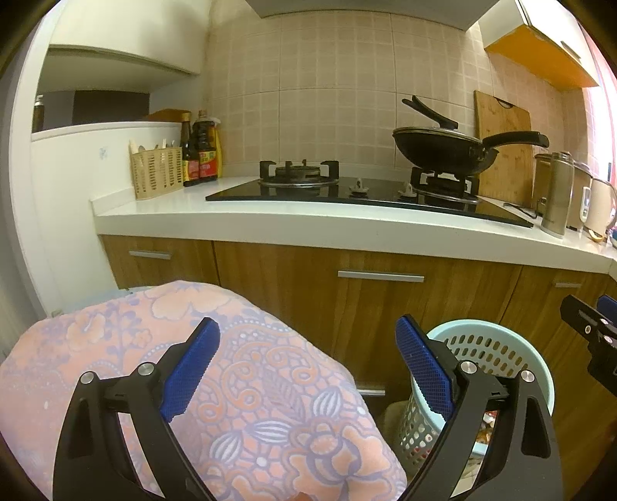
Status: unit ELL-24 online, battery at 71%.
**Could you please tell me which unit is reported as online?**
Unit ELL-24

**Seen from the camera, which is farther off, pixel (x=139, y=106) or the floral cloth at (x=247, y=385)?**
pixel (x=139, y=106)

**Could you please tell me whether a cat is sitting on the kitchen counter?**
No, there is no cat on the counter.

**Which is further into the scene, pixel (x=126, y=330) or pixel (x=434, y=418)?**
pixel (x=126, y=330)

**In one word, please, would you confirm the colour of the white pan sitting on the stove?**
Black

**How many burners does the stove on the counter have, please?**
Two burners

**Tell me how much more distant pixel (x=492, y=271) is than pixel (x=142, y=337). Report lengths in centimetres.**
9.6

